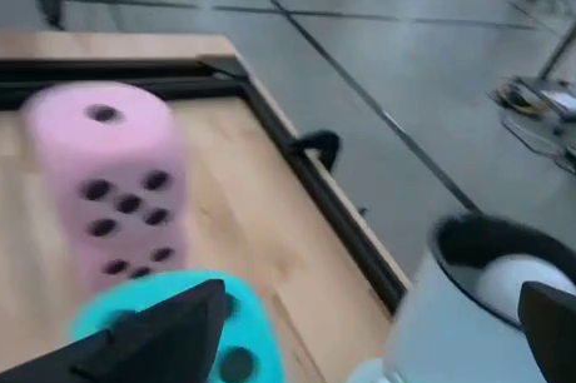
How far is the teal die at (x=242, y=367) from where the fingertips are?
Distance is 3.3 in.
Up or down from the gripper's aim in the wrist cam: how far to the mug at (x=485, y=344)?
Looks like 2.3 in down.
Would the gripper still be short of the mug at (x=485, y=344) after advancing 0.9 in in the direction it points?
Yes
In this image, is the white ball at (x=504, y=278) less than 12 in from the tips of the fingers?
Yes
